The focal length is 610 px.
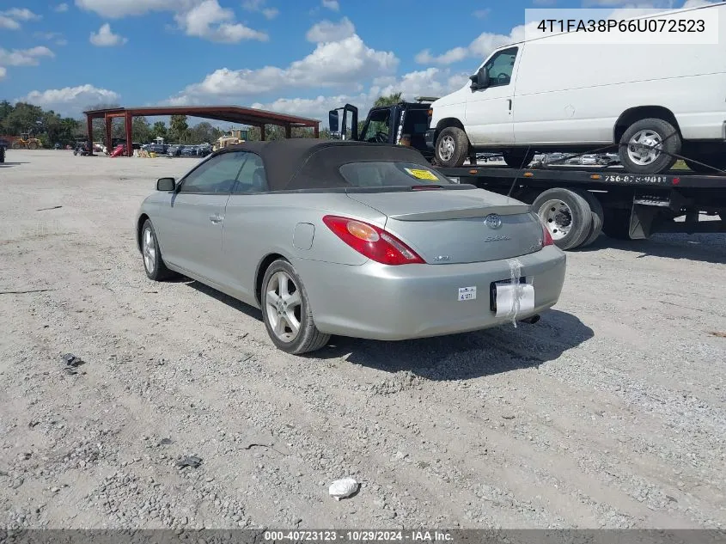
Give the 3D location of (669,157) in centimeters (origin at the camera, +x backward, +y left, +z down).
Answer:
(-769, -387, -144)

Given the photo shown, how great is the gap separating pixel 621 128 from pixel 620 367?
5.19 metres

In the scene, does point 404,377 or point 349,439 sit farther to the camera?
point 404,377

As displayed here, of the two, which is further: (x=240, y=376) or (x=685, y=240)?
(x=685, y=240)

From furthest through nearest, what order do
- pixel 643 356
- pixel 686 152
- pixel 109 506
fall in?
pixel 686 152 > pixel 643 356 > pixel 109 506

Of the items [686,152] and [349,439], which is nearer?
[349,439]

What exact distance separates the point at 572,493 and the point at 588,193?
22.4 feet

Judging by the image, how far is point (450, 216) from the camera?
3.80m

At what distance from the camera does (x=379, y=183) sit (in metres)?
4.56

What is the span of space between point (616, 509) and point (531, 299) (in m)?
1.63

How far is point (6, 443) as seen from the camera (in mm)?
3014

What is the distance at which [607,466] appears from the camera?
9.54ft

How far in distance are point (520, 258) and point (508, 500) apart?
1.81 meters

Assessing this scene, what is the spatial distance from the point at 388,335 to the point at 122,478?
1.61m

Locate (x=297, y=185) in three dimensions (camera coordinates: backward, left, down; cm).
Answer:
(-445, 48, -63)

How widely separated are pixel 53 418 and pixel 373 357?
201 centimetres

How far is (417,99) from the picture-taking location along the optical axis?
13.8 metres

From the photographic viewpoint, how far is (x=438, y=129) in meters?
11.1

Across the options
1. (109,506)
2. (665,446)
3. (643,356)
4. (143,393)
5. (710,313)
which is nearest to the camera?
(109,506)

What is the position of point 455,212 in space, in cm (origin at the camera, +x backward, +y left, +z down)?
(-382, -58, -37)

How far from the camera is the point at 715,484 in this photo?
276 centimetres

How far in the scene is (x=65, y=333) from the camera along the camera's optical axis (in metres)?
4.68

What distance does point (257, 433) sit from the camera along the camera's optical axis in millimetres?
3180
